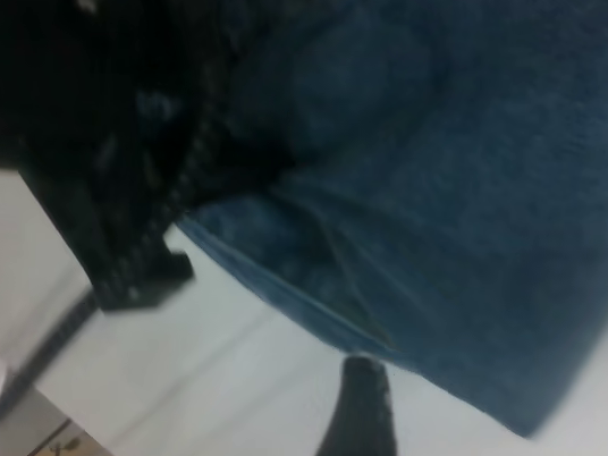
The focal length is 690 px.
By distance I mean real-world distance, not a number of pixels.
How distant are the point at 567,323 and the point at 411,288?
0.057 metres

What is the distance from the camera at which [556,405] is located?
25.2 cm

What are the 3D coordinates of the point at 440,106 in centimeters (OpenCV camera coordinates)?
(5.0, -4.5, 25.3)

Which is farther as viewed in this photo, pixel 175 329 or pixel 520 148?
pixel 175 329

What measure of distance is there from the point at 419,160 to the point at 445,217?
0.076 feet

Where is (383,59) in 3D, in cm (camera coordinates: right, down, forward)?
(3.0, -6.4, 26.3)

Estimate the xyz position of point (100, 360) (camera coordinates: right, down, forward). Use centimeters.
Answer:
(-11.6, 7.5, 39.5)

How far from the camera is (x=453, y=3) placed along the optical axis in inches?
9.61

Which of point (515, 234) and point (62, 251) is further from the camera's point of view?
point (62, 251)

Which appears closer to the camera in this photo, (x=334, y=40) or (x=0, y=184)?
(x=334, y=40)

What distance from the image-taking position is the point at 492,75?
241 mm

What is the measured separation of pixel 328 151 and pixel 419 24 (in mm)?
61

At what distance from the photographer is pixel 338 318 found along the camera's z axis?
0.935ft

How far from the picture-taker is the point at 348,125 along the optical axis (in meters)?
0.275

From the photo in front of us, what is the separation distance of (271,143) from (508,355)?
12.8cm

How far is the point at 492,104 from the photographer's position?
241 millimetres

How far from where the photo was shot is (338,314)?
0.284m

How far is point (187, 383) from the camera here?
1.176 feet

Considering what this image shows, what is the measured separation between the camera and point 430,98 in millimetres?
256

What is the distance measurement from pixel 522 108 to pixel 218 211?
0.140 m

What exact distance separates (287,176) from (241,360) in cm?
9.9
